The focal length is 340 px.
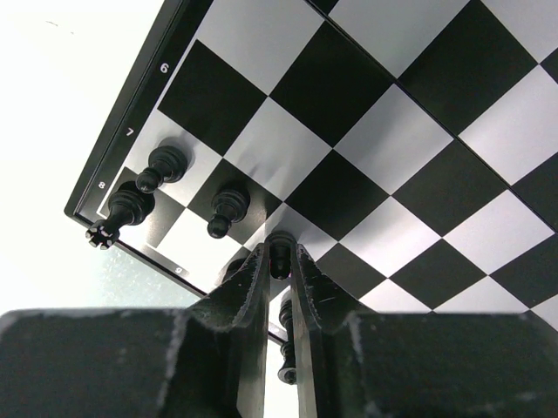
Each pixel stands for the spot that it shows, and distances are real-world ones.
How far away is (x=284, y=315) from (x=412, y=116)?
0.113 meters

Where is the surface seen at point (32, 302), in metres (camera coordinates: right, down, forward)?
(-0.168, 0.062, 0.226)

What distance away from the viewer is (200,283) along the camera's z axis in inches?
7.00

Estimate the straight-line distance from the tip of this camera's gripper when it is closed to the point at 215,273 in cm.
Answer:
4.3

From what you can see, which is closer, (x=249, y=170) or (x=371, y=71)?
(x=371, y=71)

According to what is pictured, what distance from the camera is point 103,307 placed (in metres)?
0.220

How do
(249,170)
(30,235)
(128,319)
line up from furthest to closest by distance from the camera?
(30,235) > (249,170) > (128,319)

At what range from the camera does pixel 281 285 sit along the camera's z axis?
172 mm

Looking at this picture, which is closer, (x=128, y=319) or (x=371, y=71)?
(x=128, y=319)

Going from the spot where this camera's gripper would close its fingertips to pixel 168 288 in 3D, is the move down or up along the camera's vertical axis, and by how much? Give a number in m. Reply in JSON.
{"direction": "down", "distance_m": 0.030}

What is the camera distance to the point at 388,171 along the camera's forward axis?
134mm

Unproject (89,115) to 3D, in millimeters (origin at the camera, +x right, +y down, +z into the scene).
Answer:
(-88, -43, 153)

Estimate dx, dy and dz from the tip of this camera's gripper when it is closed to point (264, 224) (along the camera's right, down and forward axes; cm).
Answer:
(-0.7, -1.1, 0.4)

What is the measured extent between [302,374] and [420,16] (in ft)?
0.366

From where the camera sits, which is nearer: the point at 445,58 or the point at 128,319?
the point at 128,319

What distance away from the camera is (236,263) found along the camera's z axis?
0.546 feet

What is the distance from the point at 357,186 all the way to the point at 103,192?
114 millimetres

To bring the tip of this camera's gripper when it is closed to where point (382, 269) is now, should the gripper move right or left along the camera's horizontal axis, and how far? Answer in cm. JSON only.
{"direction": "right", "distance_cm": 4.8}

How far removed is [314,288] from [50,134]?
149mm

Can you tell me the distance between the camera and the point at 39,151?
166 mm

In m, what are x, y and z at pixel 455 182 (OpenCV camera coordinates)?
(0.068, -0.011, 0.133)

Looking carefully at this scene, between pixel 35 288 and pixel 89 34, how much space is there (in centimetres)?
16.9

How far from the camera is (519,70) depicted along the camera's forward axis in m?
0.111

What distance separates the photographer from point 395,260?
0.511ft

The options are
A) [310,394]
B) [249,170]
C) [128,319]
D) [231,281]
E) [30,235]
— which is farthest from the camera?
[30,235]

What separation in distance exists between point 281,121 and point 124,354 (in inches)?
4.31

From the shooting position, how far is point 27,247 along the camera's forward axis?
0.201 meters
